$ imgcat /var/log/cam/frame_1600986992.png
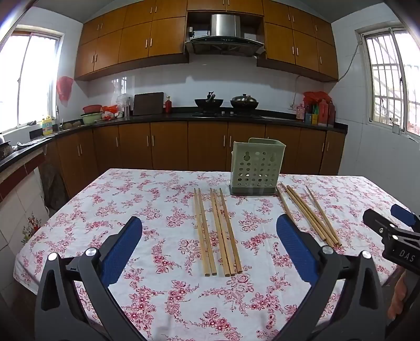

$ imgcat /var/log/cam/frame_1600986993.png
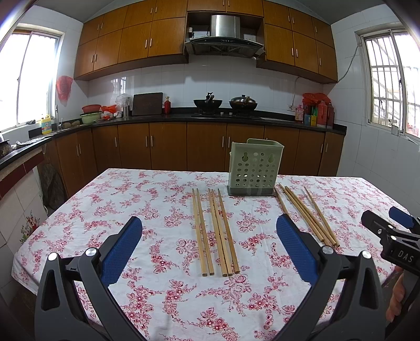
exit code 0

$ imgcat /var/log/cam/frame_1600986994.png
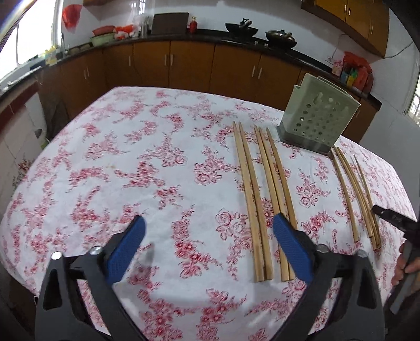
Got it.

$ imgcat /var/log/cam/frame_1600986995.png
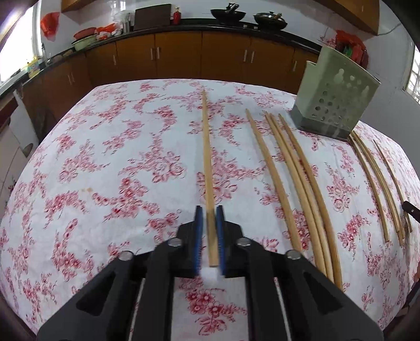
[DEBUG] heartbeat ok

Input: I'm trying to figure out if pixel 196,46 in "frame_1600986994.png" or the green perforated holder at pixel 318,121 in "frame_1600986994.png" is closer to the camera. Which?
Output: green perforated holder at pixel 318,121 in "frame_1600986994.png"
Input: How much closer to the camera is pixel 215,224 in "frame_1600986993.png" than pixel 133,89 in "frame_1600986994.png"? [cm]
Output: 6.3
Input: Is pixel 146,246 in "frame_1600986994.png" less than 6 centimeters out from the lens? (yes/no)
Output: no
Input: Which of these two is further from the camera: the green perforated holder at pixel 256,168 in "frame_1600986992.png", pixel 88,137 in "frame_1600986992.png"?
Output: pixel 88,137 in "frame_1600986992.png"
